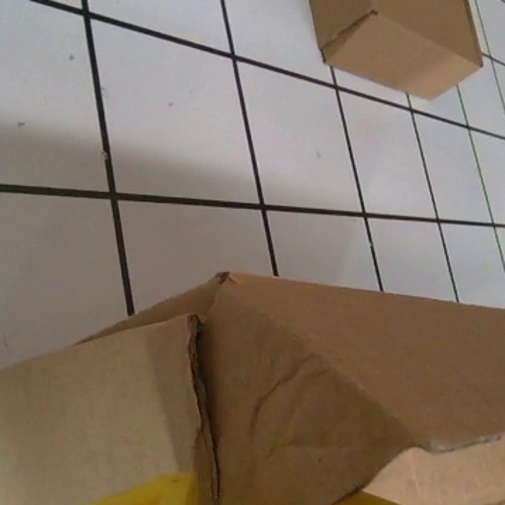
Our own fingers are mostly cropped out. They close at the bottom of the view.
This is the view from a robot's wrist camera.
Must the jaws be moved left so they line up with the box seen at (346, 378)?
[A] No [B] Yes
A
